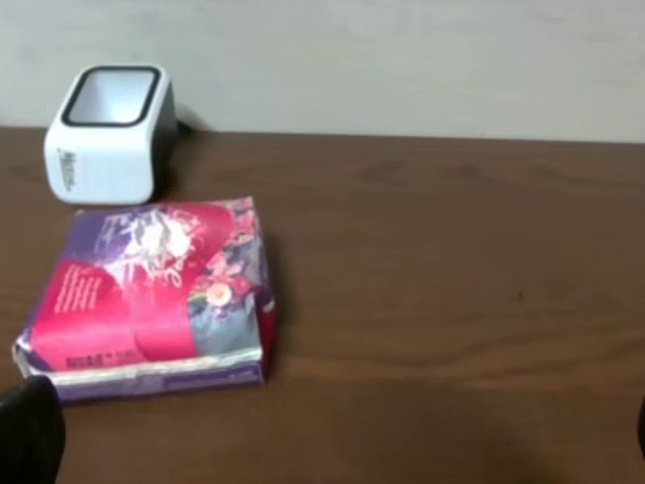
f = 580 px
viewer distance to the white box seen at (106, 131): 46cm
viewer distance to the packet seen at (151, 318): 29cm
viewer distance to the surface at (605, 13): 52cm
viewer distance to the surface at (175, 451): 29cm
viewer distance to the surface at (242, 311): 29cm
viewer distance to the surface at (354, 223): 46cm
